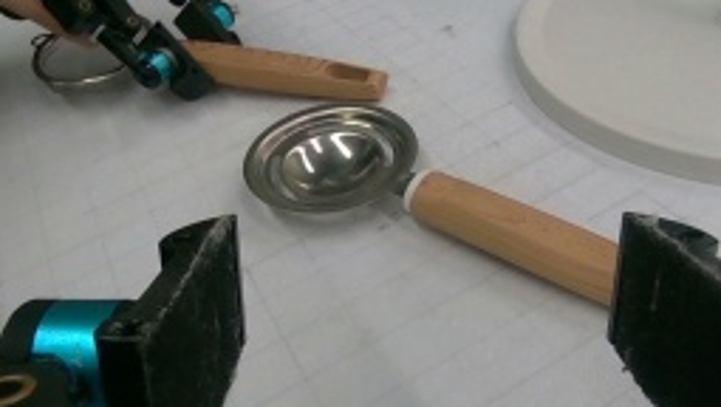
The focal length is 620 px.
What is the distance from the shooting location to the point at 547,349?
190 mm

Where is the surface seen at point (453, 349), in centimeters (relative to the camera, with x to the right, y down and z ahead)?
(3.0, 4.7, 19.6)

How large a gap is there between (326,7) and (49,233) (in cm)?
21.6

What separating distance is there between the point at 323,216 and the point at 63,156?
158 mm

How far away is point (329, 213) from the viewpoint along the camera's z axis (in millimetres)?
233

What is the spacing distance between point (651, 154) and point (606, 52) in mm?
69

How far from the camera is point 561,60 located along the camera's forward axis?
0.936 feet

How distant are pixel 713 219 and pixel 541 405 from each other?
3.86 inches

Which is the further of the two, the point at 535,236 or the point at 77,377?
the point at 535,236

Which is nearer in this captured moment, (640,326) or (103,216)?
(640,326)

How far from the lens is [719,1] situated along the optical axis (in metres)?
0.298

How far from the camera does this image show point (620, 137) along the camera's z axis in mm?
243

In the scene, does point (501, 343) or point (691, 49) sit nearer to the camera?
point (501, 343)

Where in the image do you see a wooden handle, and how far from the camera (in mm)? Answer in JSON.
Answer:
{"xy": [516, 236], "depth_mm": 203}

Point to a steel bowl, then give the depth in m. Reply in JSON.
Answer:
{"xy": [332, 156], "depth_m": 0.263}

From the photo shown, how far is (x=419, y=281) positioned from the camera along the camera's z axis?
0.219 meters

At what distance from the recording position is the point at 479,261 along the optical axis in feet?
0.723

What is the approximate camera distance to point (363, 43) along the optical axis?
13.78 inches

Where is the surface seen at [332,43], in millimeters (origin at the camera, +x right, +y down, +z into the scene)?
(-16, -91, 357)
